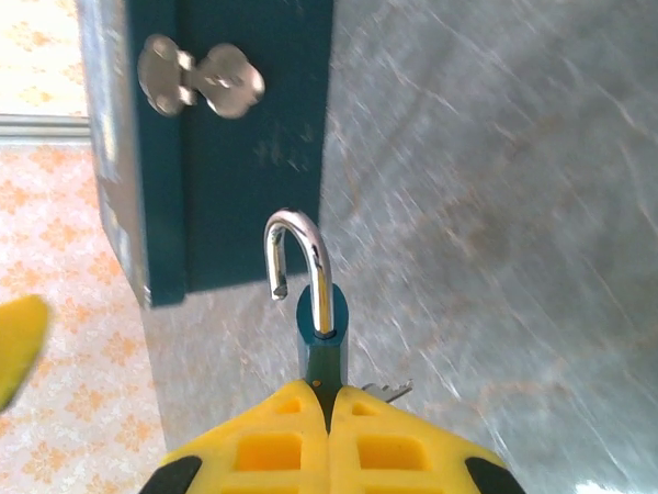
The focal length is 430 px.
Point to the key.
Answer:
(385, 393)

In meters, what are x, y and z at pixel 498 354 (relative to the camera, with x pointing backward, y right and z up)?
(-0.119, 0.048, -0.030)

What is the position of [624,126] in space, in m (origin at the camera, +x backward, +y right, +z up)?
(-0.086, 0.060, 0.024)

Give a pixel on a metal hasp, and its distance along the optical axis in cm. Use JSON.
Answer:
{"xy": [197, 80], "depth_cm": 14.3}

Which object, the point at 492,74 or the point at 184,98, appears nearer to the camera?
the point at 492,74

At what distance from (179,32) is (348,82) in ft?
0.20

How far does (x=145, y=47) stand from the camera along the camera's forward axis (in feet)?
0.43

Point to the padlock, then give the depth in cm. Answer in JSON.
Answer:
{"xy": [322, 344], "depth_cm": 8.7}

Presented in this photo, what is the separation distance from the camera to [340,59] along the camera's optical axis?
0.16 meters

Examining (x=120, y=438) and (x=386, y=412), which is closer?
(x=386, y=412)

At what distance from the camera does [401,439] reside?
0.07 metres

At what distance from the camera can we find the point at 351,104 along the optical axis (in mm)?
161

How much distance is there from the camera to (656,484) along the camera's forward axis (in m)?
0.09

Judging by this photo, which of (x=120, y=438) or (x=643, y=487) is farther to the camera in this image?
(x=120, y=438)

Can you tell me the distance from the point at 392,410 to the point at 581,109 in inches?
2.98

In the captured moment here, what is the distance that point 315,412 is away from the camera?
3.06 inches

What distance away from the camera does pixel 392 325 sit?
0.516ft

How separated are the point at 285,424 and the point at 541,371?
0.07 metres

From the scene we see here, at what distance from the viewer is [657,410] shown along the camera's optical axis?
3.45 inches

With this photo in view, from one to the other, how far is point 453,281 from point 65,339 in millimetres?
750
